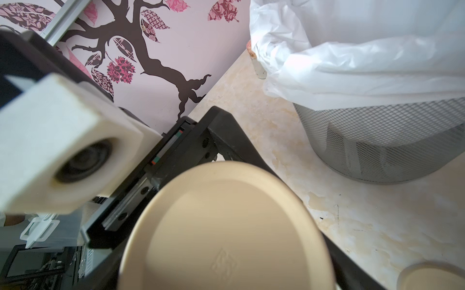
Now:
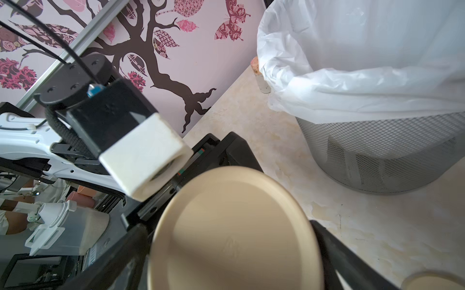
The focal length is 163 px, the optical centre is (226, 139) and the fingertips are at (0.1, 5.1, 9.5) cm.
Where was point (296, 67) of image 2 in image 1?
[293, 44]
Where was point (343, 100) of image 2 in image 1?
[349, 81]
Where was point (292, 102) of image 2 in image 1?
[289, 86]
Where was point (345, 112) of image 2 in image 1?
[351, 96]
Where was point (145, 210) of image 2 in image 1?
[111, 219]
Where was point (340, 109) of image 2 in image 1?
[345, 92]
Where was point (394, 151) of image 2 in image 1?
[400, 138]
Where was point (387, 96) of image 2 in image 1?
[404, 74]
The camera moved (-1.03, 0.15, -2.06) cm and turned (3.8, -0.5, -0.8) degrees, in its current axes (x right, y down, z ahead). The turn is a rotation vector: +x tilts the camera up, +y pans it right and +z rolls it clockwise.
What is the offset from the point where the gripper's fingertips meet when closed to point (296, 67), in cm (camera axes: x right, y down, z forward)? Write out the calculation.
In image 1: (293, 44)
Lens distortion: small
Corrected for the turn = (293, 44) rotated by (-3.8, 0.5, 0.8) degrees = (293, 59)
Parallax in y = 59 - 67 = -8 px, too small to triangulate
Depth ≈ 18.9 cm
Right of the camera ≈ 8.1 cm
Down from the camera ≈ -7.8 cm
From the fingertips = (right, down, depth) - fingertips = (8.1, -7.8, 18.9) - (0.1, 5.1, 9.5) = (8.0, -12.9, 9.4) cm
Between the fingers? no
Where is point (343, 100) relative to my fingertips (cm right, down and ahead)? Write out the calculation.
In image 1: (349, 81)
Lens distortion: small
Corrected for the turn = (349, 81) rotated by (-3.8, 0.5, 0.8) degrees = (349, 94)
Parallax in x = 349 - 343 = 6 px, too small to triangulate
Depth ≈ 13.1 cm
Right of the camera ≈ 9.4 cm
Down from the camera ≈ -2.9 cm
From the fingertips = (right, down, depth) - fingertips = (9.4, -2.9, 13.1) - (0.1, 5.1, 9.5) = (9.3, -8.0, 3.6) cm
Between the fingers? no
